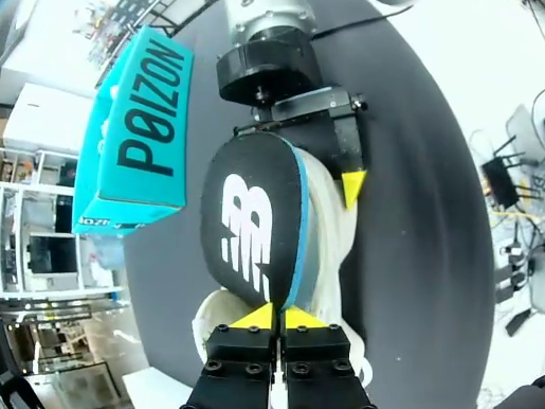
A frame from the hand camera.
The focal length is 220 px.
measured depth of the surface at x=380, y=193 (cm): 21
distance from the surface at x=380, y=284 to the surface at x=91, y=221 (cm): 46
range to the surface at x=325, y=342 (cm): 7
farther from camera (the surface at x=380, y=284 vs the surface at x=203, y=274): surface at x=203, y=274
